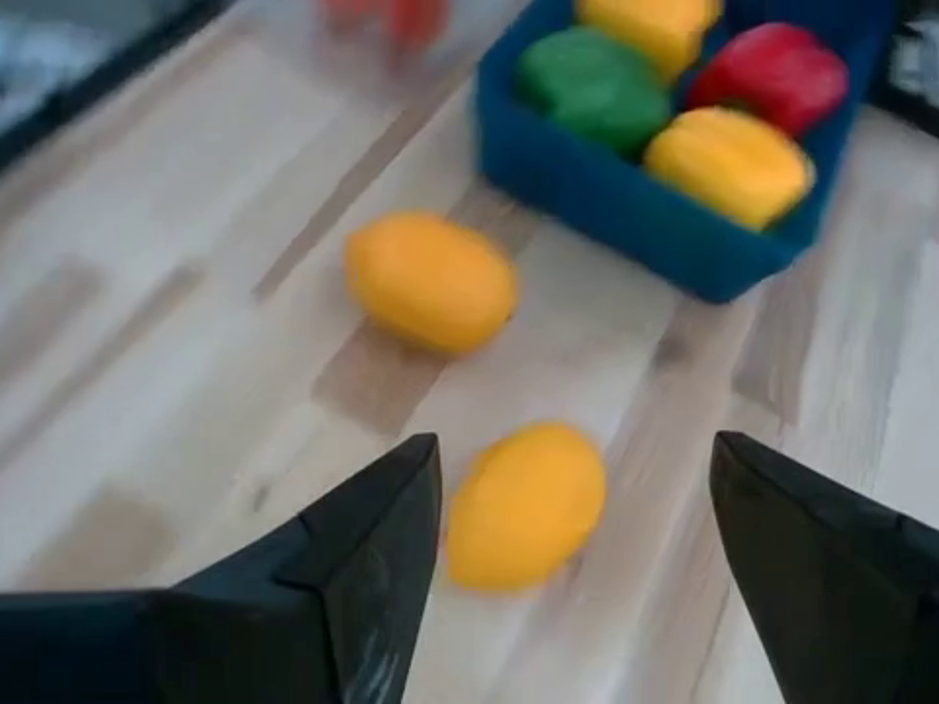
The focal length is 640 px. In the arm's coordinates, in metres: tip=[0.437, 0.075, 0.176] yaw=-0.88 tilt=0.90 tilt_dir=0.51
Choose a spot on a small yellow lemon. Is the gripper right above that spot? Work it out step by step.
Small yellow lemon: at (525, 509)
Going straight down, the gripper lands at: (448, 612)
Offset right in the picture: about 0.020 m
Offset up in the picture: about 0.030 m
Picture right, in the arm's axes = (cos(yaw), sin(yaw)) = (cos(-0.88), sin(-0.88)) = (0.637, -0.771)
Picture up, in the arm's axes = (-sin(yaw), cos(yaw)) = (0.771, 0.637)
Move = offset right * picture right + offset up * picture up = 0.020 * (0.637, -0.771) + 0.030 * (0.771, 0.637) = (0.036, 0.004) m
New position = tip + move = (0.437, 0.075) + (0.036, 0.004) = (0.473, 0.079) m
Length of the move = sqrt(0.036^2 + 0.004^2) = 0.036 m
Lined up (within 0.02 m)? 0.036 >= 0.02, so no
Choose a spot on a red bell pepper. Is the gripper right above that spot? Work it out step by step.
Red bell pepper: at (773, 75)
Going straight down, the gripper lands at: (448, 612)
Offset right in the picture: about 0.153 m
Offset up in the picture: about 0.274 m
Picture right, in the arm's axes = (cos(yaw), sin(yaw)) = (cos(-0.88), sin(-0.88)) = (0.637, -0.771)
Picture up, in the arm's axes = (-sin(yaw), cos(yaw)) = (0.771, 0.637)
Move = offset right * picture right + offset up * picture up = 0.153 * (0.637, -0.771) + 0.274 * (0.771, 0.637) = (0.309, 0.057) m
New position = tip + move = (0.437, 0.075) + (0.309, 0.057) = (0.746, 0.132) m
Length of the move = sqrt(0.309^2 + 0.057^2) = 0.314 m
Lined up (within 0.02 m)? 0.314 >= 0.02, so no
